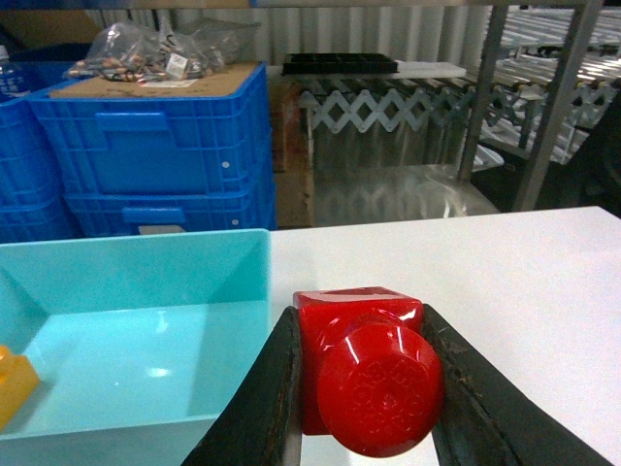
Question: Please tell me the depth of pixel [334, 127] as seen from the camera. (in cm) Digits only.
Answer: 150.8

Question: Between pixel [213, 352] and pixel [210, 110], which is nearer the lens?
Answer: pixel [213, 352]

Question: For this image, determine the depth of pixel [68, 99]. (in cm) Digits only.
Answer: 58.1

